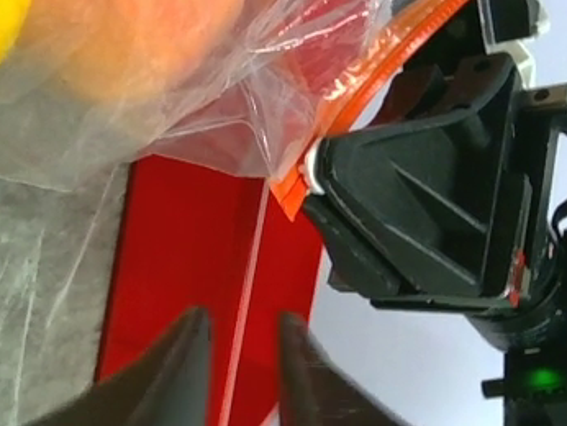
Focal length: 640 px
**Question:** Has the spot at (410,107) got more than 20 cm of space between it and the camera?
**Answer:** Yes.

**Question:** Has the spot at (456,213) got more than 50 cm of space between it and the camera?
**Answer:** No.

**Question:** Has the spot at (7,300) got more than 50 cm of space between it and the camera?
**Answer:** No.

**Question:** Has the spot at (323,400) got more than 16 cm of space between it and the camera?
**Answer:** No.

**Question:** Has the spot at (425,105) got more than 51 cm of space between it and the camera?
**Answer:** No.

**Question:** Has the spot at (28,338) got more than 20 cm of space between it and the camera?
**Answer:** Yes.

